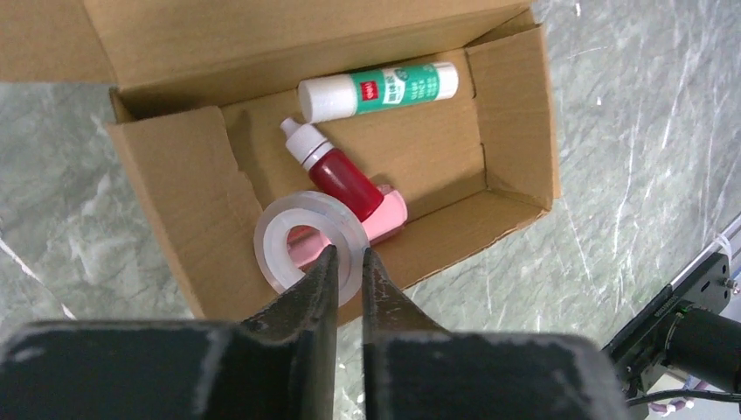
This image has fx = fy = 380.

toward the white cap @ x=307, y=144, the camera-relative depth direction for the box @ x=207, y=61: farther
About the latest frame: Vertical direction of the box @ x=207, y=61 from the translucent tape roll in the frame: up
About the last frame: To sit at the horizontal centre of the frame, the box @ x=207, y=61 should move right.
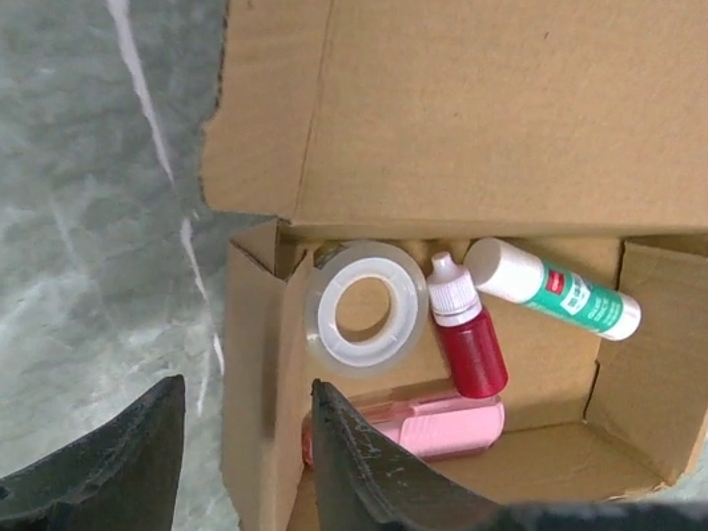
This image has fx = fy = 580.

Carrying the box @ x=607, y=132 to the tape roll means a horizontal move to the left in the frame.
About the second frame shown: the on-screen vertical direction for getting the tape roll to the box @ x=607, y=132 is up
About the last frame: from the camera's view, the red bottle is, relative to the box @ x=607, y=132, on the left.
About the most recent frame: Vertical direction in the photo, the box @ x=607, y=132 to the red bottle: down.
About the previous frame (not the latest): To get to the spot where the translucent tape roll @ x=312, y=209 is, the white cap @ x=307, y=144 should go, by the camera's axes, 0.01 m right, 0.03 m down and 0.03 m back.
